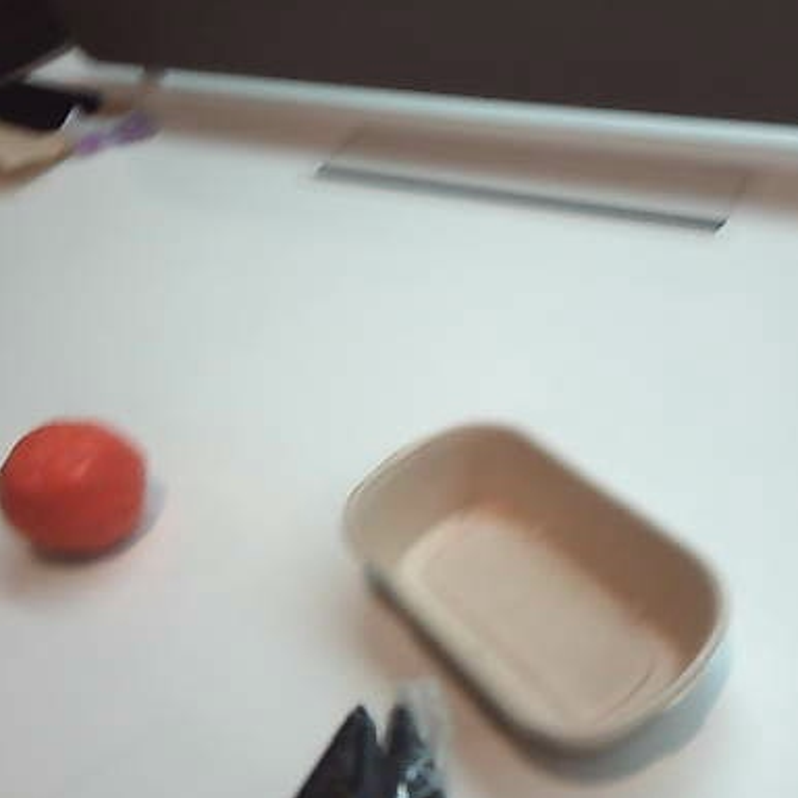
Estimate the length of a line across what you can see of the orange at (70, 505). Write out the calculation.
True size: about 7.1 cm
Edges: (70, 422), (70, 553)
Size in the image = 553 - 422 = 131 px
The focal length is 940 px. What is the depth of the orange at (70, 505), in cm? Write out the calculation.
Distance = focal length * true size / size in the image = 940 * 7.1 / 131 = 50.9 cm
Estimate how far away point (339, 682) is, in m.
0.450
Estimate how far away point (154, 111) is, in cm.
103.1
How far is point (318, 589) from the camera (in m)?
0.495
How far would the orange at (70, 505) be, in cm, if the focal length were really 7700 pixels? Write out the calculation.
Distance = focal length * true size / size in the image = 7700 * 7.1 / 131 = 417.3 cm
